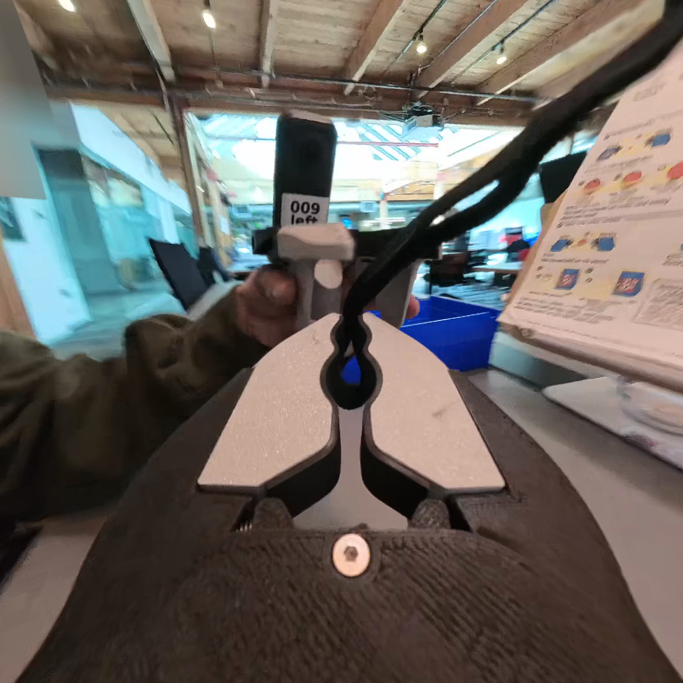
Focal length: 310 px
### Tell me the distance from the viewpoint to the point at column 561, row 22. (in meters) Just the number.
3.740

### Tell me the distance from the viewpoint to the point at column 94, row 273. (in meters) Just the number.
4.868

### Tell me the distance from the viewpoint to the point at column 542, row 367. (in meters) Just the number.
0.531

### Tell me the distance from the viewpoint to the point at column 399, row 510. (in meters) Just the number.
0.074

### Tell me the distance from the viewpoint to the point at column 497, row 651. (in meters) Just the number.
0.041

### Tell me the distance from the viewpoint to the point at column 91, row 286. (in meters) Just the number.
4.897

